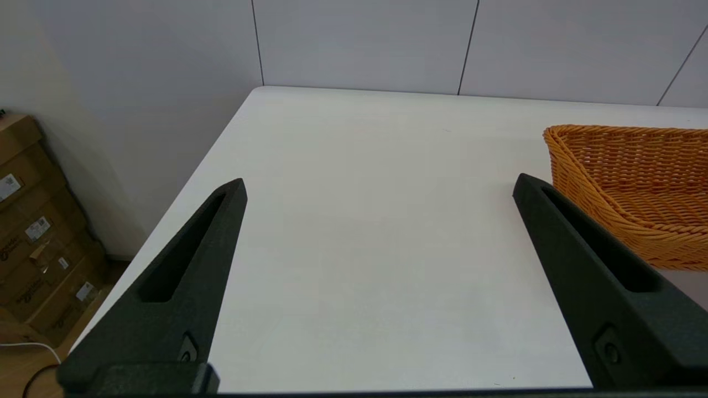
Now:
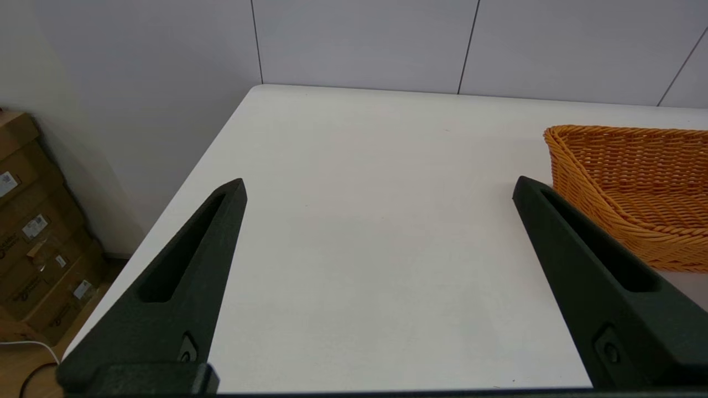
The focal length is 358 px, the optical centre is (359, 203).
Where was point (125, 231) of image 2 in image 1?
[127, 233]
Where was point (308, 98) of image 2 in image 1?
[308, 99]
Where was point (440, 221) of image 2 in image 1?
[440, 221]
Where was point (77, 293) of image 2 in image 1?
[80, 295]
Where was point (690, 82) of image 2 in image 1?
[690, 81]
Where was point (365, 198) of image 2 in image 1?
[365, 199]
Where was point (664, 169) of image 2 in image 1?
[663, 168]
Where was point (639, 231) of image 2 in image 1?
[638, 230]
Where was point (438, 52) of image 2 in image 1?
[437, 53]
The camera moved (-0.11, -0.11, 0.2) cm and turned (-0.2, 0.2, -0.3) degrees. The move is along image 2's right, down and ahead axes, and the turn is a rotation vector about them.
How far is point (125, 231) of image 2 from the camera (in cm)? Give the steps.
Same point in image 1: (127, 233)
Lens distortion: small
Corrected for the turn = (127, 233) rotated by (0.2, -0.2, 0.3) degrees = (125, 231)
Parallax in x = 125 − 125 = 0 px, too small to triangulate
Estimated depth ≈ 88.0 cm
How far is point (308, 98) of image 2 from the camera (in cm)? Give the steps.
Same point in image 1: (308, 99)
Lens distortion: small
Corrected for the turn = (308, 99) rotated by (0.2, -0.2, 0.3) degrees = (307, 97)
Parallax in x = 307 − 308 = -1 px, too small to triangulate
Estimated depth ≈ 61.9 cm
